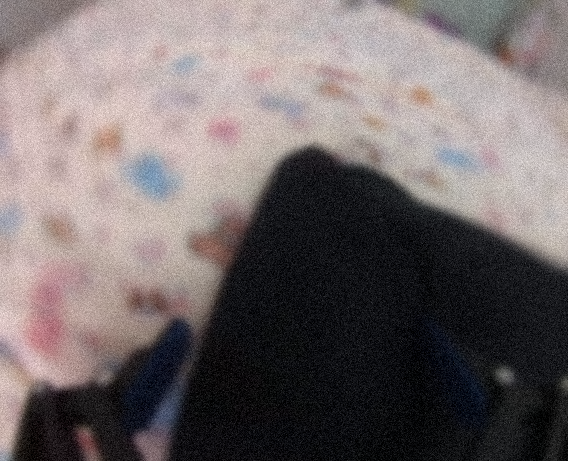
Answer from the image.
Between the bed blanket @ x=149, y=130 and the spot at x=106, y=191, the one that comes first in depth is the spot at x=106, y=191.
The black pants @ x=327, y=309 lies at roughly 115 mm from the camera.
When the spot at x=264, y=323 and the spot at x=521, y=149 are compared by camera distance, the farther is the spot at x=521, y=149.
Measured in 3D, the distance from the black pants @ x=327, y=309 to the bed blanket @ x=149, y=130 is 173 mm.
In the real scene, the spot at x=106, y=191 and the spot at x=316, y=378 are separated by 158 mm, point to point.
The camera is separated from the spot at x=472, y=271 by 118 mm.
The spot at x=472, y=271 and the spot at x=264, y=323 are 110 mm apart.
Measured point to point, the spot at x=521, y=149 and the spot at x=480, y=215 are 217 mm apart.
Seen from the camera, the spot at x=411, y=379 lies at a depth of 91 mm.
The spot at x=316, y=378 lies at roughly 97 mm from the camera.
